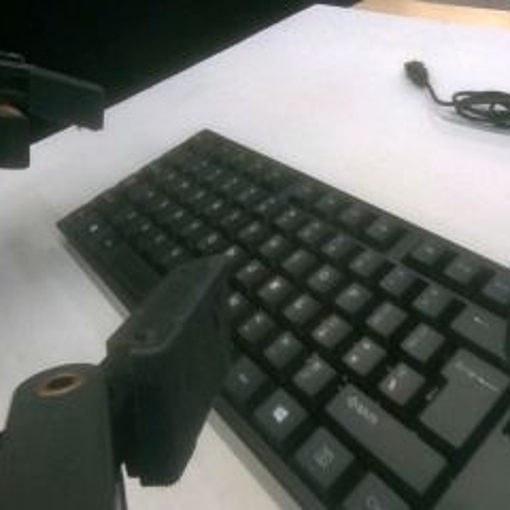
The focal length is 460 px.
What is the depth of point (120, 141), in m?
0.409
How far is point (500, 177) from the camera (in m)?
0.278
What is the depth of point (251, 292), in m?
0.224
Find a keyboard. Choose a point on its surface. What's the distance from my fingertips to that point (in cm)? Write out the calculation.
Where the fingertips would meet: pixel (363, 282), depth ≈ 11.2 cm
Keyboard: pixel (372, 402), depth ≈ 16.9 cm
Ahead = object depth − fingertip depth = 16.9 − 11.2 = 5.7 cm
Right of the fingertips ≈ 0.8 cm
Down from the fingertips ≈ 4.8 cm
Straight-line distance = √(ahead² + right² + down²) = √(5.7² + 0.8² + 4.8²) = 7.5 cm
